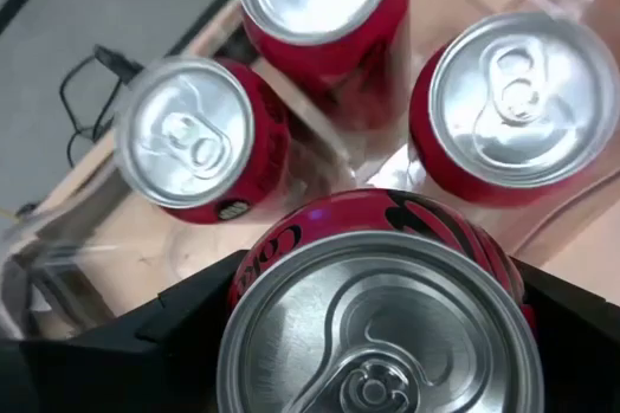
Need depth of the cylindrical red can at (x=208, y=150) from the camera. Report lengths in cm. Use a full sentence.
Along the camera's viewing axis, the cylindrical red can at (x=208, y=150) is 13.4 cm out.
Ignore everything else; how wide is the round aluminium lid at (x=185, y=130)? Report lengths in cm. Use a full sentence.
The round aluminium lid at (x=185, y=130) measures 5.0 cm across.
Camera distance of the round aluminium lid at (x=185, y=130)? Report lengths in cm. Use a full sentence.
The camera sees the round aluminium lid at (x=185, y=130) at a depth of 13.4 cm.
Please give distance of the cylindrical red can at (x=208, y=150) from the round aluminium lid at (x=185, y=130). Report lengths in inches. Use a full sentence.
The distance of the cylindrical red can at (x=208, y=150) from the round aluminium lid at (x=185, y=130) is about 0.4 in.
